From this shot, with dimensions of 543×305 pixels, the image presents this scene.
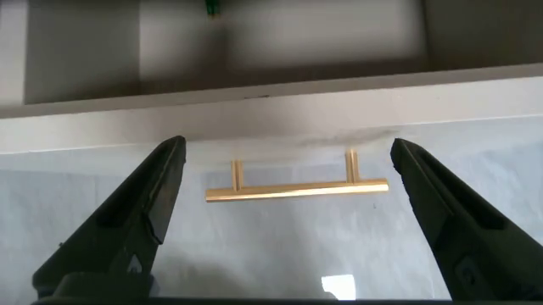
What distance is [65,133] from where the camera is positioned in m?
0.123

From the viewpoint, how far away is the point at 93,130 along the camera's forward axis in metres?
0.122

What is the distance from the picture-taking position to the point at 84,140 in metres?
0.123
